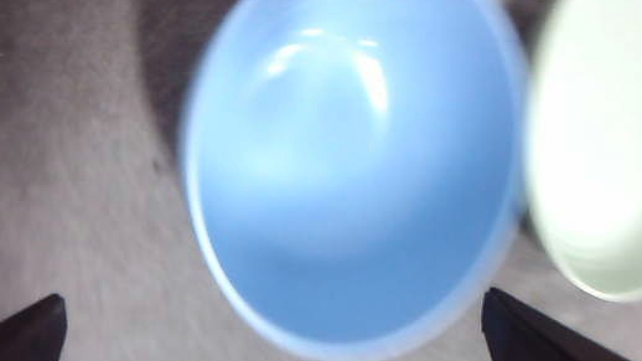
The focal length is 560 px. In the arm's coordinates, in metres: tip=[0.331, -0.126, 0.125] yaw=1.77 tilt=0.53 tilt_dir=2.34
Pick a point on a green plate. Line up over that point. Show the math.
Green plate: pixel (596, 96)
Where the gripper would land: (208, 261)
Gap right in the image ≈ 0.238 m
Gap up in the image ≈ 0.055 m
Image right, in the arm's axes = (cos(yaw), sin(yaw)) = (cos(1.77), sin(1.77)) = (-0.198, 0.980)
Image up, in the arm's axes = (-sin(yaw), cos(yaw)) = (-0.980, -0.198)
Move = gap right × image right + gap up × image up = 0.238 × (-0.198, 0.980) + 0.055 × (-0.980, -0.198) = (-0.101, 0.222) m
Goal = tip + move = (0.331, -0.126) + (-0.101, 0.222) = (0.230, 0.096) m
Distance to move = √((-0.101)² + 0.222²) = 0.244 m
Lined up before moving (within 0.02 m)? 0.244 ≥ 0.02, so no
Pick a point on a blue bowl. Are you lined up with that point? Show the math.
Blue bowl: pixel (351, 140)
Where the gripper would land: (208, 261)
Gap right in the image ≈ 0.082 m
Gap up in the image ≈ 0.033 m
Image right, in the arm's axes = (cos(yaw), sin(yaw)) = (cos(1.77), sin(1.77)) = (-0.198, 0.980)
Image up, in the arm's axes = (-sin(yaw), cos(yaw)) = (-0.980, -0.198)
Move = gap right × image right + gap up × image up = 0.082 × (-0.198, 0.980) + 0.033 × (-0.980, -0.198) = (-0.049, 0.074) m
Goal = tip + move = (0.331, -0.126) + (-0.049, 0.074) = (0.282, -0.052) m
Distance to move = √((-0.049)² + 0.074²) = 0.089 m
Lined up (within 0.02 m)? 0.089 ≥ 0.02, so no
